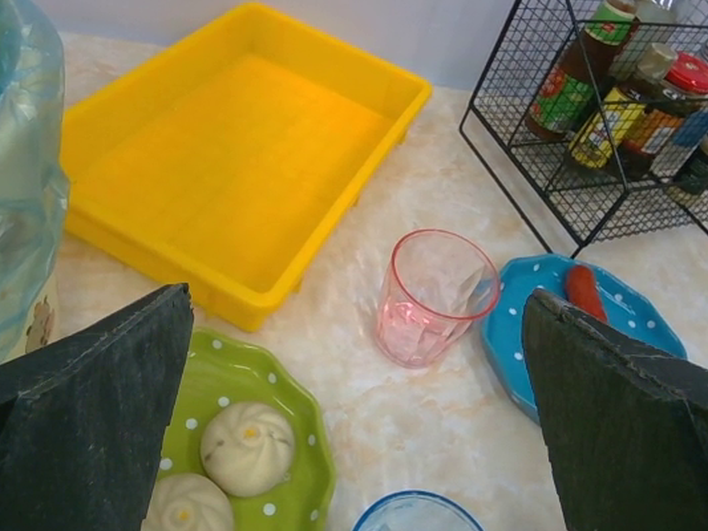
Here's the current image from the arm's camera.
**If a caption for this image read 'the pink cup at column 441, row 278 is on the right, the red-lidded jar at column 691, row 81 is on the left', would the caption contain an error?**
Yes.

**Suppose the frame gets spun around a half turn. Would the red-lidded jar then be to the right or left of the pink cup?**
Left.

